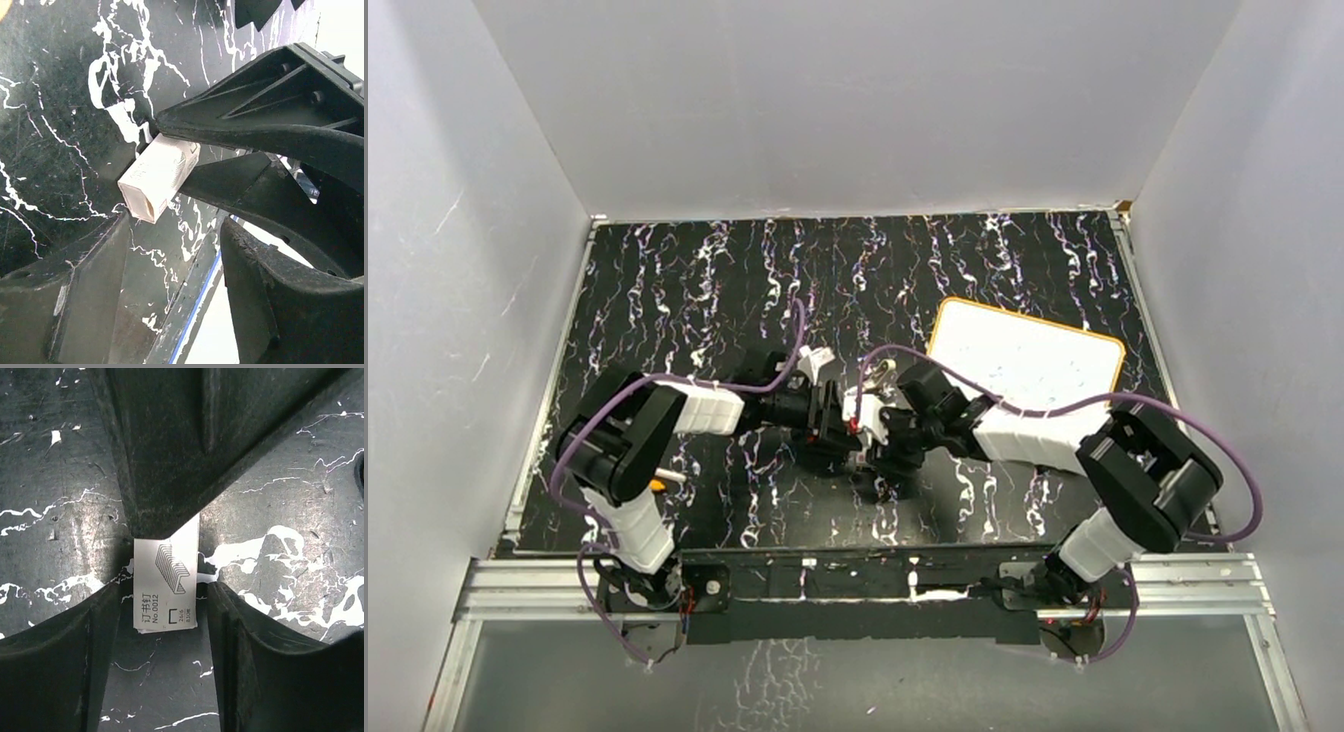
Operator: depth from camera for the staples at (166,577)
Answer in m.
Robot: I'd say 0.136 m.
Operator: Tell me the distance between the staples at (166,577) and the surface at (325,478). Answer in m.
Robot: approx 0.094 m
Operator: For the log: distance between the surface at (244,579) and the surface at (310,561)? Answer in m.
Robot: Just about 0.036 m.
